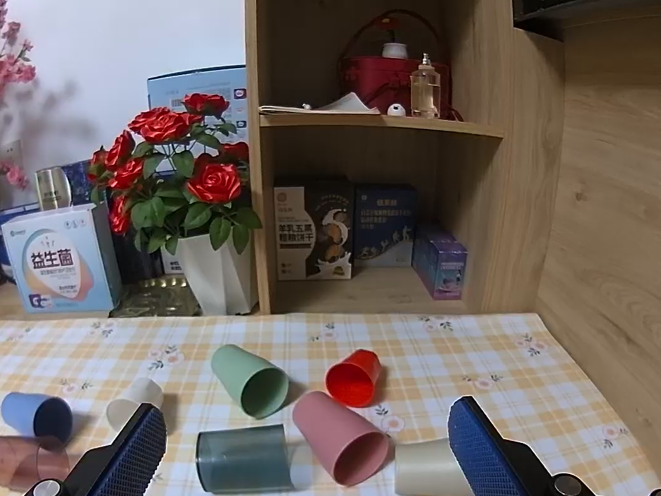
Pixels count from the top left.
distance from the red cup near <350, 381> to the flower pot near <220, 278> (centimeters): 31.4
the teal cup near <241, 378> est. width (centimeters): 6.4
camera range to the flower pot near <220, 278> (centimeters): 69.5
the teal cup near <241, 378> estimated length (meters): 0.113
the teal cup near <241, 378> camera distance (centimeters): 46.1
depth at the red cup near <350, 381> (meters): 0.522
